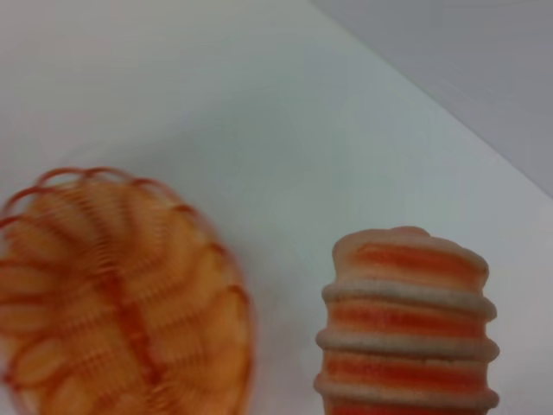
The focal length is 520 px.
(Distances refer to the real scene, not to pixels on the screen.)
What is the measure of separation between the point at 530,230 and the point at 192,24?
1.000 feet

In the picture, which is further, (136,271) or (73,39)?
(73,39)

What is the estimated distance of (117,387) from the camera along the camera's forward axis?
30.6 centimetres

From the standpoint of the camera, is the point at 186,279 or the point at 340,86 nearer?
the point at 186,279

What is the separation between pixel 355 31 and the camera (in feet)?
1.403

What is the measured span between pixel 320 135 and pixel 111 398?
224 millimetres

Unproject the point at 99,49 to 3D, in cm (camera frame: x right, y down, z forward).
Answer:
(-14.5, -12.6, 41.9)

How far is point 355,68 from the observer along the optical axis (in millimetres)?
420

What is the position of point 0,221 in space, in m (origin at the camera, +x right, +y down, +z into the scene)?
(-0.184, 0.008, 0.344)

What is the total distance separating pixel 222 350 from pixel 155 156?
0.147 meters

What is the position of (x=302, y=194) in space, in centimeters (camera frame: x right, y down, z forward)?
(1.4, -1.0, 36.7)

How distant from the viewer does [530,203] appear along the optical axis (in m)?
0.371

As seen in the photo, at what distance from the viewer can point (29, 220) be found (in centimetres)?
32.9

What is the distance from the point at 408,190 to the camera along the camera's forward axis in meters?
0.372

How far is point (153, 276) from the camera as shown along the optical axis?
0.335 meters

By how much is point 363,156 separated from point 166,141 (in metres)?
0.144

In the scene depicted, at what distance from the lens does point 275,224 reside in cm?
35.6

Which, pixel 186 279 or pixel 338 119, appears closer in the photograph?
pixel 186 279

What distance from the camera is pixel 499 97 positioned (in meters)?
0.349

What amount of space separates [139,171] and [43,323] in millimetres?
117

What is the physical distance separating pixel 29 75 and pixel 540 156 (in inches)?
14.87
